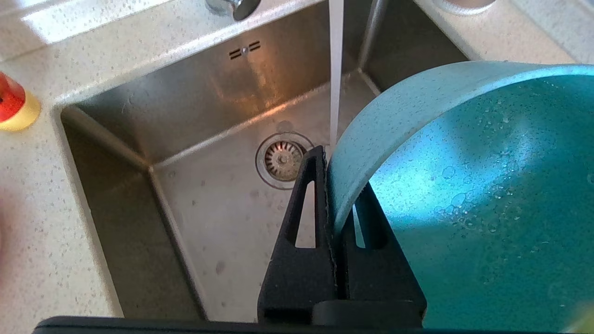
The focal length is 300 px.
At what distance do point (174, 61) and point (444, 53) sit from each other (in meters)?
0.38

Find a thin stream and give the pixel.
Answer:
[335, 69]

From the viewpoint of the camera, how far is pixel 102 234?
325mm

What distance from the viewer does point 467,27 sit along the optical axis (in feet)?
1.38

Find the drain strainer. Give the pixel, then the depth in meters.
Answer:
[282,159], 0.568 meters

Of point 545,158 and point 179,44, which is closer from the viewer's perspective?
point 545,158

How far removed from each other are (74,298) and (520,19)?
646mm

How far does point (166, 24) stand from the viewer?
0.40 meters

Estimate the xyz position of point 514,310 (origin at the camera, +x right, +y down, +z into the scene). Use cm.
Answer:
(9.6, 6.1, 13.2)

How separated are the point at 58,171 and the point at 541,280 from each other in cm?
43.1

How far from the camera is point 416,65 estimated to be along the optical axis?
48.6cm

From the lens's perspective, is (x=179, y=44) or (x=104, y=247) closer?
(x=104, y=247)

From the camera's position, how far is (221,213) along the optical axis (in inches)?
20.80

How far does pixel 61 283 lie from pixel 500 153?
38.2cm

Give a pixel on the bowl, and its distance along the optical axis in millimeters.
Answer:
[463, 185], 151 millimeters

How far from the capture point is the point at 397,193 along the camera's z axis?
15.4 cm

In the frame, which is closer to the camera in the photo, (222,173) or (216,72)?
(216,72)

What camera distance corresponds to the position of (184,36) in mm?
395

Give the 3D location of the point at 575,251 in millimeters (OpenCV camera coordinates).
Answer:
(115, 33, 124)

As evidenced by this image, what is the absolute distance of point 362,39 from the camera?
558 mm
